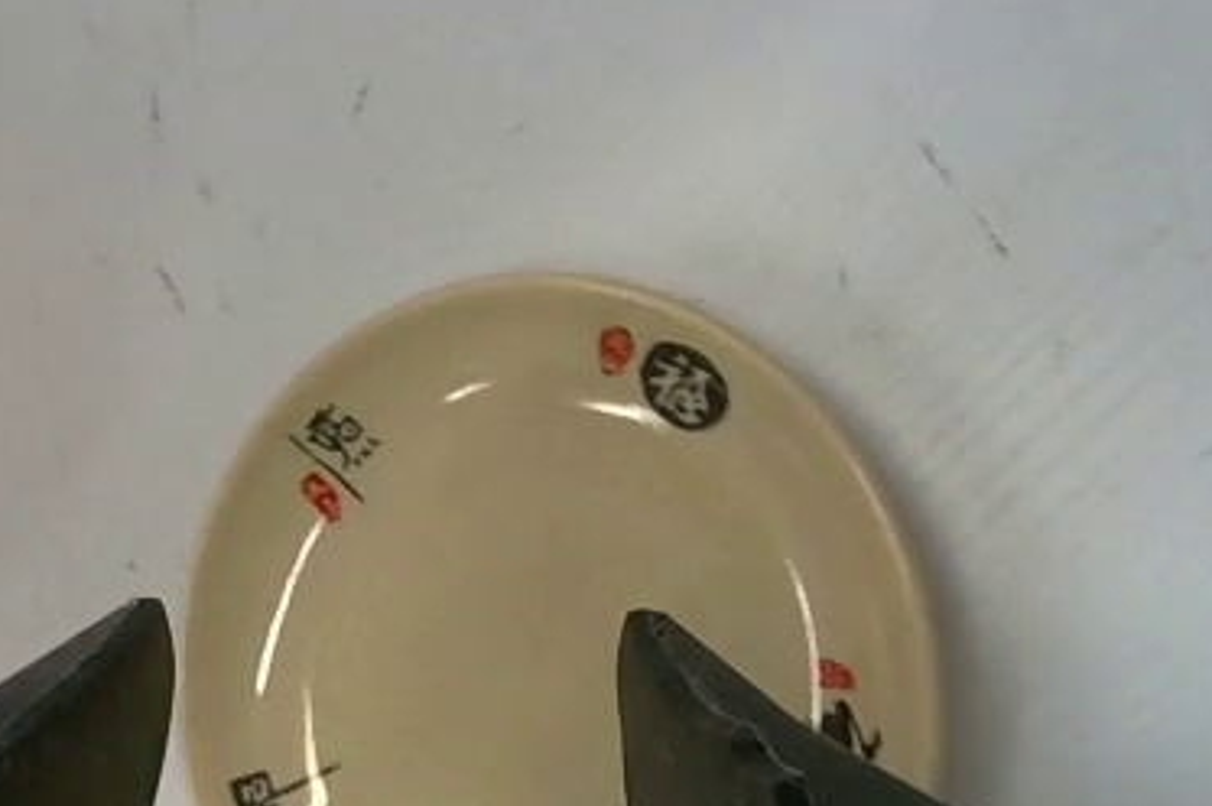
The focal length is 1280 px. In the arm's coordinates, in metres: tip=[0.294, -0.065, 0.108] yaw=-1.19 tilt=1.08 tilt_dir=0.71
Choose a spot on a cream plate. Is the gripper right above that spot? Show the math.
Cream plate: at (534, 456)
Spot straight below the gripper: (682, 637)
Offset right in the picture ≈ -0.026 m
Offset up in the picture ≈ 0.033 m
Picture right, in the arm's axes = (cos(yaw), sin(yaw)) = (cos(-1.19), sin(-1.19)) = (0.372, -0.928)
Picture up, in the arm's axes = (-sin(yaw), cos(yaw)) = (0.928, 0.372)
Move = offset right × picture right + offset up × picture up = -0.026 × (0.372, -0.928) + 0.033 × (0.928, 0.372) = (0.021, 0.036) m
Goal = tip + move = (0.294, -0.065) + (0.021, 0.036) = (0.315, -0.029) m
Length of the move = √(0.021² + 0.036²) = 0.042 m
Lined up (within 0.02 m)? 0.042 ≥ 0.02, so no
